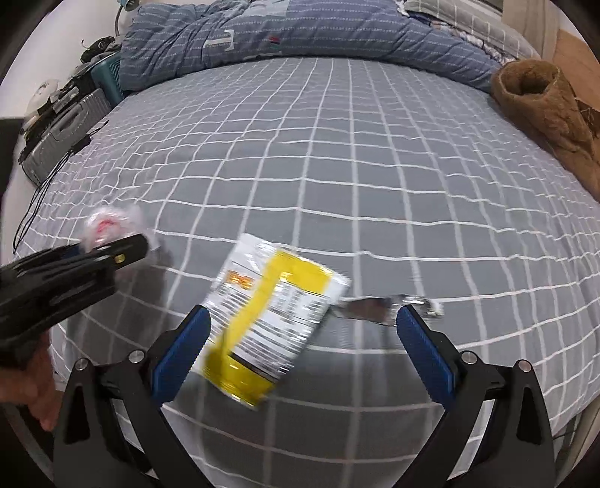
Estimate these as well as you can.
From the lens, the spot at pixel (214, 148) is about 0.268 m away.
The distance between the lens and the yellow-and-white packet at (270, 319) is 0.144 m.
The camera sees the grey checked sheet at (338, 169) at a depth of 0.227 m.
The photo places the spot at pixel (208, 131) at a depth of 0.299 m.
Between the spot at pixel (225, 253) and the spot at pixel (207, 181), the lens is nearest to the spot at pixel (225, 253).
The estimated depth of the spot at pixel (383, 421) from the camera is 0.102 m.
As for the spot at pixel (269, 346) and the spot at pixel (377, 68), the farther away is the spot at pixel (377, 68).
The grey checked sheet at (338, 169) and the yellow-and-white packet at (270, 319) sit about 0.161 m from each other.
